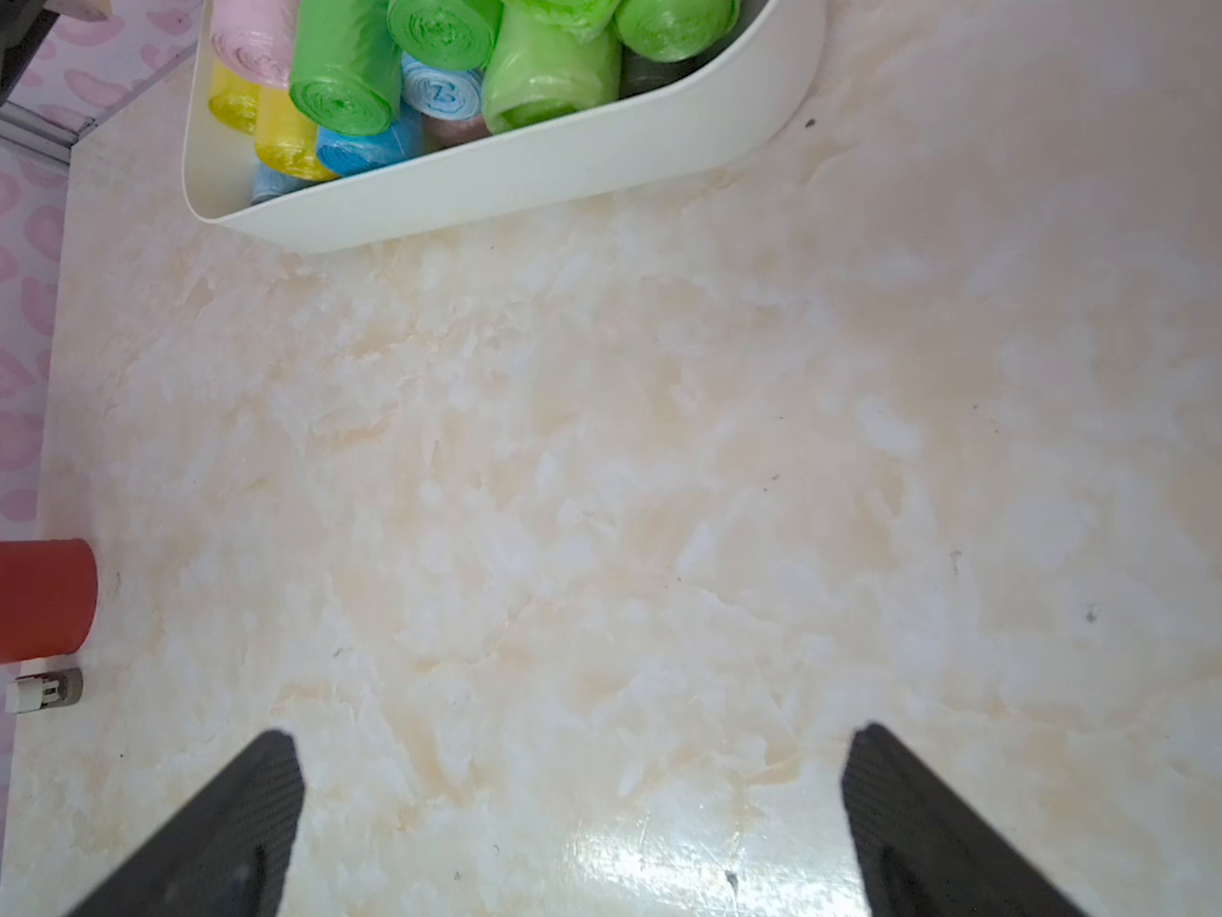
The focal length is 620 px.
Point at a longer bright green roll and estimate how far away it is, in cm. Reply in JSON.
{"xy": [553, 74], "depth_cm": 23.1}
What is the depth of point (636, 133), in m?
0.241
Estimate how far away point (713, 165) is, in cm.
27.1
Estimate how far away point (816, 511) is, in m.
0.245
